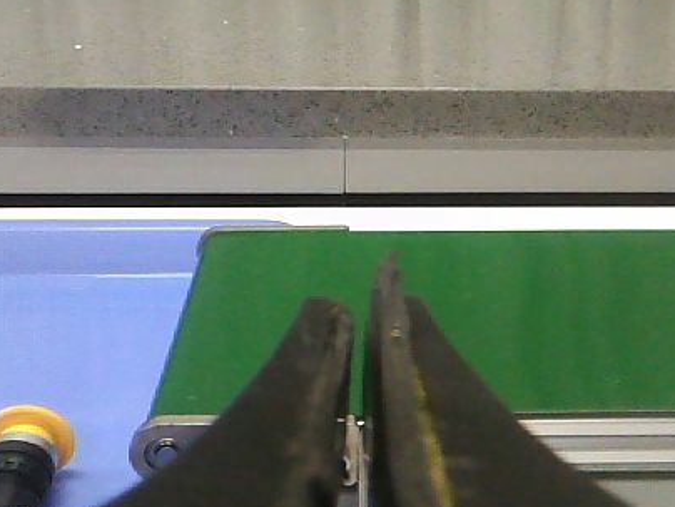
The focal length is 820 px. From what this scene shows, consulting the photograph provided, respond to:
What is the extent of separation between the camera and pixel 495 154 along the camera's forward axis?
62.3 centimetres

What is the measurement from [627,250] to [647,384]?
0.374 feet

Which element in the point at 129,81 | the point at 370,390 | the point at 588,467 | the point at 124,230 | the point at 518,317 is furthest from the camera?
the point at 129,81

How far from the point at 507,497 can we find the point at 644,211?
61.0 centimetres

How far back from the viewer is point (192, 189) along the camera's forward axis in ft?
2.120

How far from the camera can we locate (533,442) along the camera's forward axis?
0.081 meters

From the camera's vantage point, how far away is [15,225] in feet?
1.785

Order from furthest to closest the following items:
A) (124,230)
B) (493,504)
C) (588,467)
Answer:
1. (124,230)
2. (588,467)
3. (493,504)

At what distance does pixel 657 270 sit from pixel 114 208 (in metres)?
0.408

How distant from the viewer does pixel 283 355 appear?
3.96 inches

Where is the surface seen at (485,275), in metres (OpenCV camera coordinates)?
(0.073, 0.011, 0.407)

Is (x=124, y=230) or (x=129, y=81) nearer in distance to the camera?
(x=124, y=230)

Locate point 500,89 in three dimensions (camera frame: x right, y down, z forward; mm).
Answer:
(121, -121, 597)

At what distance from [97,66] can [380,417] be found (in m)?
0.610

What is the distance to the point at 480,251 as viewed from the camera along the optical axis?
427 mm

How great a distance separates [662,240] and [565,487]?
0.396m

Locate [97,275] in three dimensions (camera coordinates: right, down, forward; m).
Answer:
(-0.155, 0.013, 0.545)

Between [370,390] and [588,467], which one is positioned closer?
[370,390]

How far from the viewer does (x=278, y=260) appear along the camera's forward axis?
16.67 inches

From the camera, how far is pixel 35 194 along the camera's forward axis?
649 millimetres

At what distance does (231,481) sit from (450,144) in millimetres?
564

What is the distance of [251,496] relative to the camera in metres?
0.070

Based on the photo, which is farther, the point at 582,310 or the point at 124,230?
the point at 124,230
